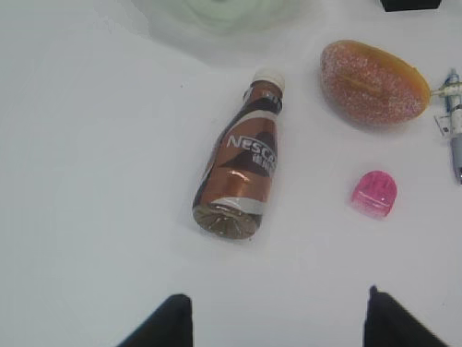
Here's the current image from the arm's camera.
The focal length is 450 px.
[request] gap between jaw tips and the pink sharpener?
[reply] 0.315 m
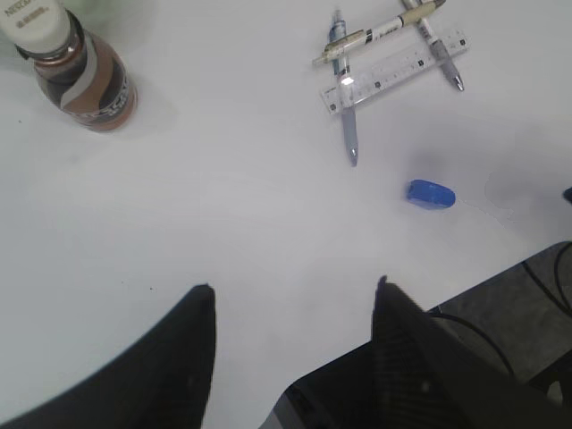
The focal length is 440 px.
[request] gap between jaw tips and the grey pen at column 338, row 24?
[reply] 0.361 m
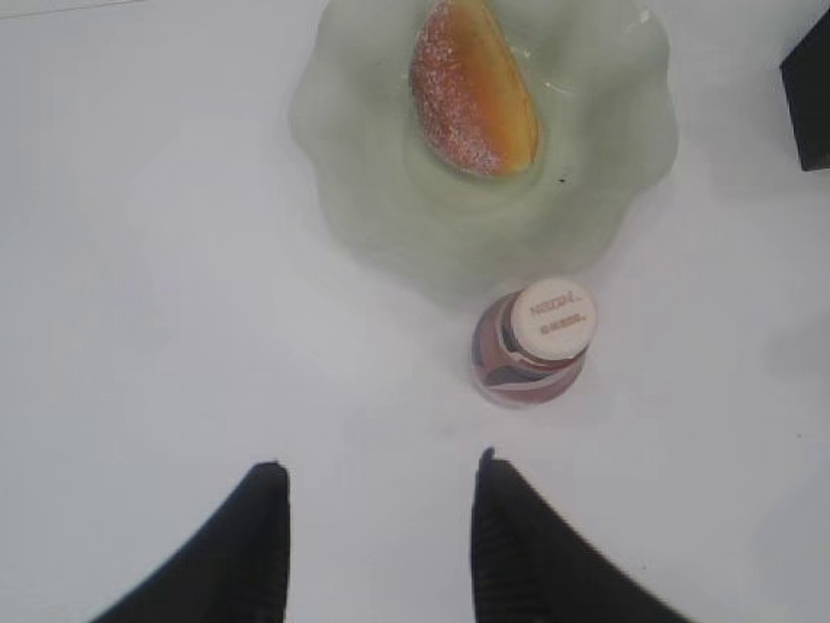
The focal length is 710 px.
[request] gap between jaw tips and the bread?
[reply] 0.326 m
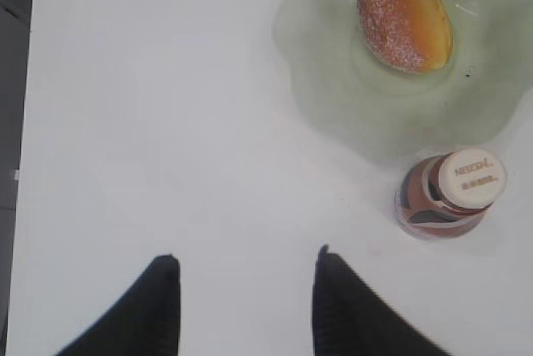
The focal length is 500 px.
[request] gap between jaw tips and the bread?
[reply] 0.338 m
